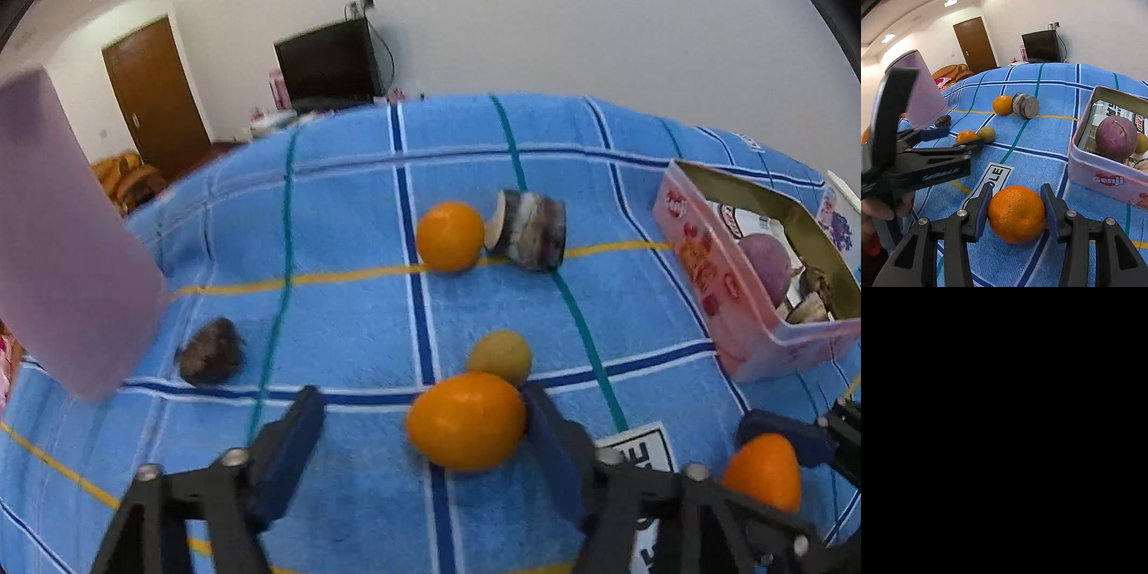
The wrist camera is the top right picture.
Determine whether the surface at (970, 129) is positioned at a distance of less than 40 cm from the camera. Answer yes or no. yes
So how far away from us is the surface at (917, 86) in this picture in cm? Round it. 28
Estimate the distance that separates the white label seen at (995, 176) and the purple fruit seen at (1116, 138). Measure in cm. Round it. 14
How far is the white label seen at (995, 176) from where the picture was taken in cm? Round it. 15
